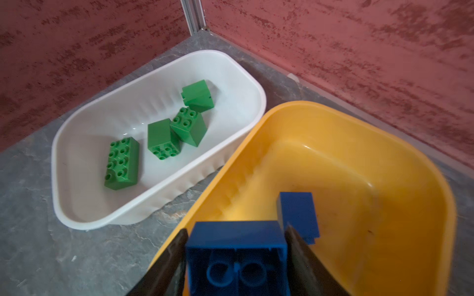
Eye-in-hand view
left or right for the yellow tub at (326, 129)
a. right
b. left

a

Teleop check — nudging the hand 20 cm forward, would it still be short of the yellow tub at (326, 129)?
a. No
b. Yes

a

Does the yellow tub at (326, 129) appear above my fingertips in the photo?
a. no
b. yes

b

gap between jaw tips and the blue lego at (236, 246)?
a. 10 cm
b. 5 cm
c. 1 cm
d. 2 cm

d

